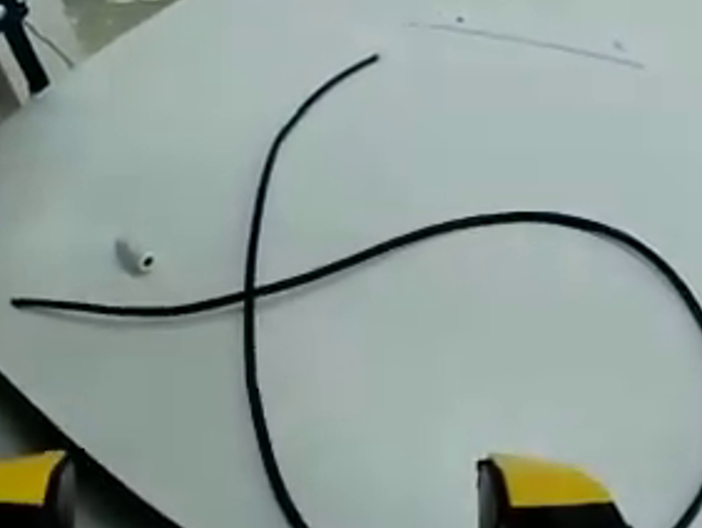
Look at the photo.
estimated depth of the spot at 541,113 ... 0.439 m
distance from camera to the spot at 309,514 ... 0.238 m
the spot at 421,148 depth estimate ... 0.421 m
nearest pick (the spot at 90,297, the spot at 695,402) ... the spot at 695,402
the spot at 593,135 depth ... 0.411 m
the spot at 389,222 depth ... 0.369 m
